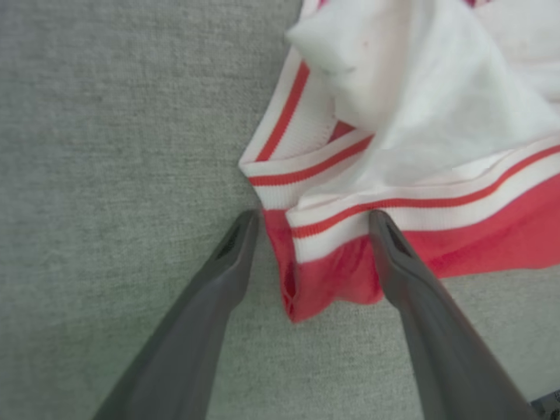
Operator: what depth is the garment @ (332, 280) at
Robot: around 10.2 cm
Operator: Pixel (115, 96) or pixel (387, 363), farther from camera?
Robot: pixel (387, 363)
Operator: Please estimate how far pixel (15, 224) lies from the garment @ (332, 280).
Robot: around 9.7 cm
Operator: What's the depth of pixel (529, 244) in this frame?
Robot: around 11.6 cm
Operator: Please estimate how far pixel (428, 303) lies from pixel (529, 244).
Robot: around 9.3 cm
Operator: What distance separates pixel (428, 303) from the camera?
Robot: around 6.4 cm
